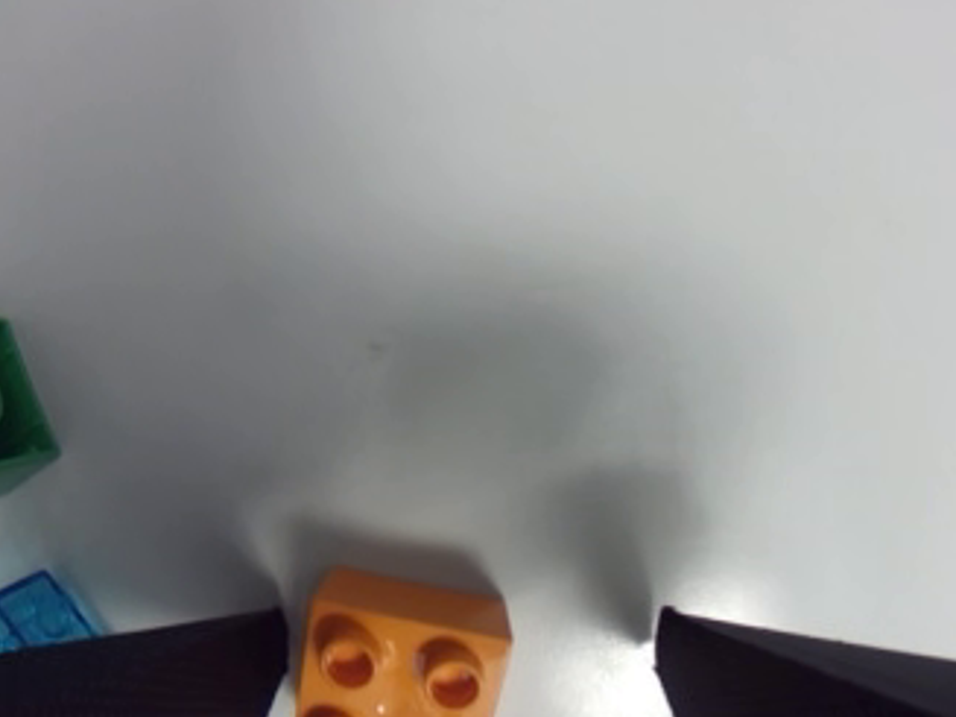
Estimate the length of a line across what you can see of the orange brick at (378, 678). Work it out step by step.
Physical size ≈ 3.0 cm
Edge pixels: (302, 663), (494, 702)
Size in the image = √((494 − 302)² + (702 − 663)²) = 196 px
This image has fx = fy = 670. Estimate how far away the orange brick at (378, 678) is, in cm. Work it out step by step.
Depth = focal length × physical size / size in the image = 670 × 3.0 / 196 = 10.3 cm
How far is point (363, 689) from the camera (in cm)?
9.6
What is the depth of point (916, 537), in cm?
11.9
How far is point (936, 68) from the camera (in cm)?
10.7
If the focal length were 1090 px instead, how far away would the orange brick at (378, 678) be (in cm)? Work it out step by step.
Depth = focal length × physical size / size in the image = 1090 × 3.0 / 196 = 16.7 cm
